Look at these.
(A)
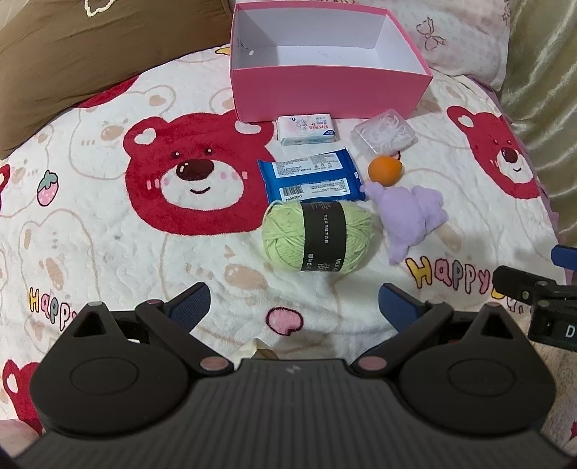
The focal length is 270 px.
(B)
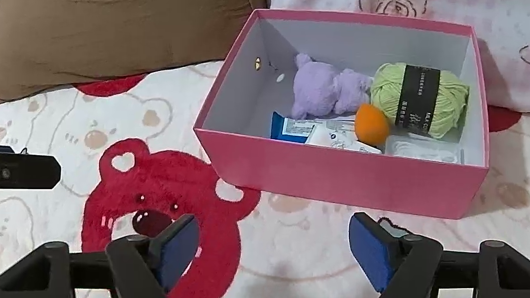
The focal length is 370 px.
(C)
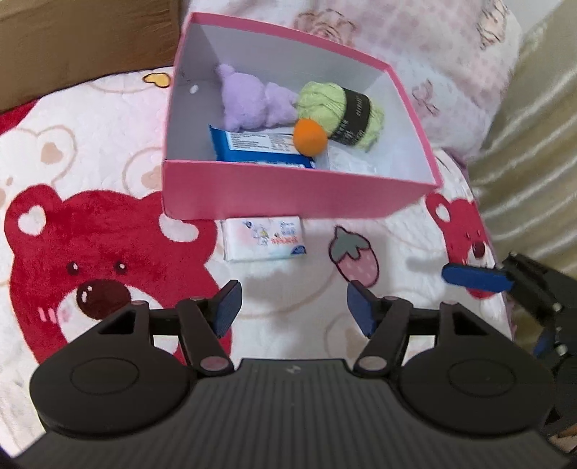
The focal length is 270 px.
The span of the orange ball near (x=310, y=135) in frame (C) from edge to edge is 4 cm.
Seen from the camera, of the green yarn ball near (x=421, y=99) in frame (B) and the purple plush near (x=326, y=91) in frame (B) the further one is the purple plush.
